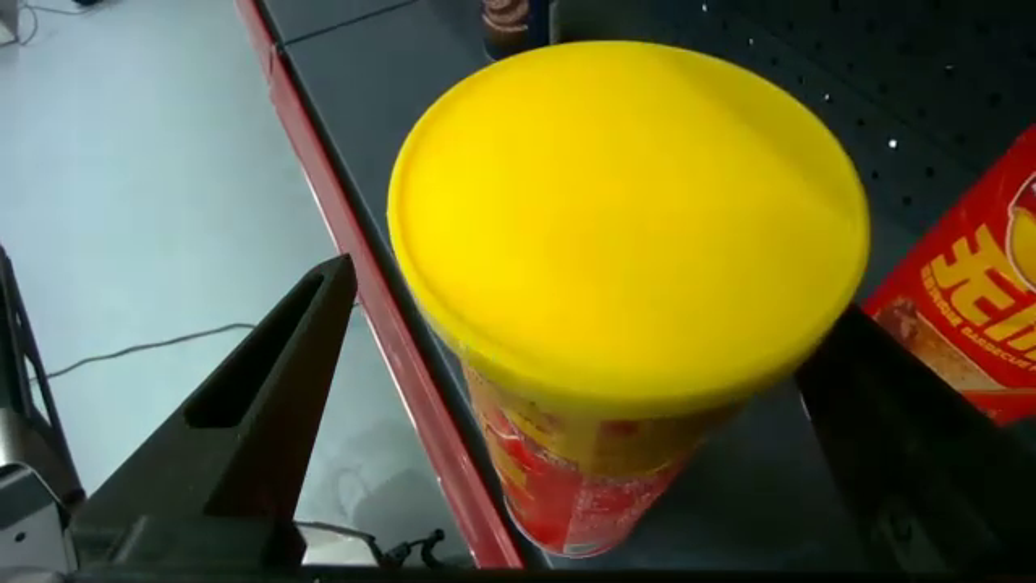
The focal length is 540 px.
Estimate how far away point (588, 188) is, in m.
0.075
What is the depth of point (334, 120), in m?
0.408
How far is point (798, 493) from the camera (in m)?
0.243
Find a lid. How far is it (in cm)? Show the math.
Pixel: (627, 204)
Endpoints: (391, 189), (864, 268)
Apparent span = sqrt((864 - 391)^2 + (268 - 189)^2) = 480 px
Physical span ≈ 6.5 cm
Depth = focal length * physical span / apparent span = 540 * 6.5 / 480 = 7.3 cm
